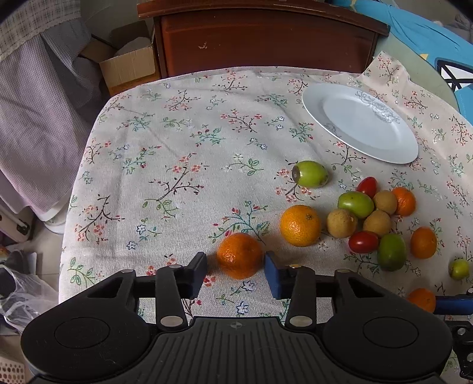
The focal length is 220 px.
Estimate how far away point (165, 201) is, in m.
0.20
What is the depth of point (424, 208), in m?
0.20
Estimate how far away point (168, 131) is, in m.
0.26
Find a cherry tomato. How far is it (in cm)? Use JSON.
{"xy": [363, 242], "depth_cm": 16.1}
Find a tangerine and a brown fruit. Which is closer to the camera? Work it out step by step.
Tangerine: pixel (240, 252), depth ~ 14.6 cm
Brown fruit: pixel (378, 221), depth ~ 16.7 cm
Compare the depths: 14.6 < 16.7
Closer to the camera: tangerine
